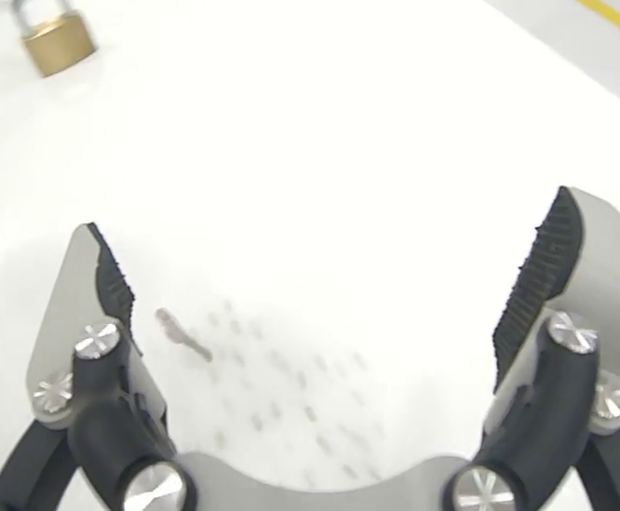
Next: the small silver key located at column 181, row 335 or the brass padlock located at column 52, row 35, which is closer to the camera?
the small silver key
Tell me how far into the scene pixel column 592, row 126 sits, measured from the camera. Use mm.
approximately 308 mm
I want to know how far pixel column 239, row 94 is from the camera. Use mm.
approximately 307 mm
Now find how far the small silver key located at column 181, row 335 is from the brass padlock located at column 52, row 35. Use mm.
approximately 236 mm
